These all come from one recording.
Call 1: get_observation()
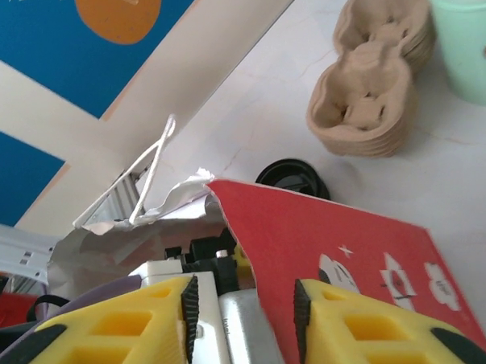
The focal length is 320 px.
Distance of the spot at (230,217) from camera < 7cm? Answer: no
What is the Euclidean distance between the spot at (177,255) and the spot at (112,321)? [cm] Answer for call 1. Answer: ~11.6cm
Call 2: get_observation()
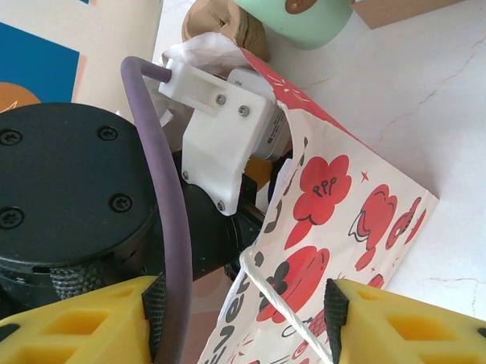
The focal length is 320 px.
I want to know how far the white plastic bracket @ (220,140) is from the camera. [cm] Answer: ~16.7cm
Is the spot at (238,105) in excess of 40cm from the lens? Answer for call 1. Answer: yes
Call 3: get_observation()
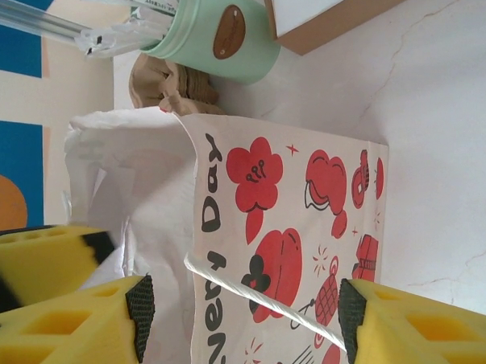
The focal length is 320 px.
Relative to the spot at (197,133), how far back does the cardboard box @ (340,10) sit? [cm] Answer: ~17.7cm
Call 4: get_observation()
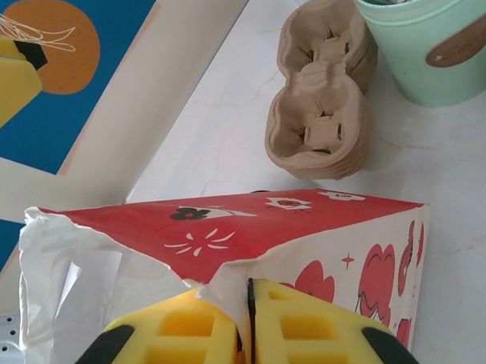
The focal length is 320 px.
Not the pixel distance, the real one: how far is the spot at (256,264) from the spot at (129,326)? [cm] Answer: ~4.0cm
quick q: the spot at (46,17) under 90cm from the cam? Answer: yes
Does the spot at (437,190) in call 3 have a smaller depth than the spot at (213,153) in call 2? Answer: no
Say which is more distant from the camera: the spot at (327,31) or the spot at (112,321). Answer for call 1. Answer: the spot at (327,31)
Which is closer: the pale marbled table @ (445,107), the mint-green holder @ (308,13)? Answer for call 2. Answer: the pale marbled table
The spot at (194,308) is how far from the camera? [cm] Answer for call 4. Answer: ~7.1cm
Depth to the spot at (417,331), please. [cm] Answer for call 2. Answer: ~7.1cm
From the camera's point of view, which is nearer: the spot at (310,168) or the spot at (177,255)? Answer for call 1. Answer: the spot at (177,255)
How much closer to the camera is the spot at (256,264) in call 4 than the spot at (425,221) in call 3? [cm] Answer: 20.1cm
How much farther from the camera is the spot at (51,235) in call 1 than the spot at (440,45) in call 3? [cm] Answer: 51.0cm
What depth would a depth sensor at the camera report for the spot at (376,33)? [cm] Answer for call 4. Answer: ~28.5cm
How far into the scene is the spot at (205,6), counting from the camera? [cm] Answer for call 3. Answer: ~31.7cm
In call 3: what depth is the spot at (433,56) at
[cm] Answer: ~28.9cm
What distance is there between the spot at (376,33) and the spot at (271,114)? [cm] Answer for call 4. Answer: ~13.4cm
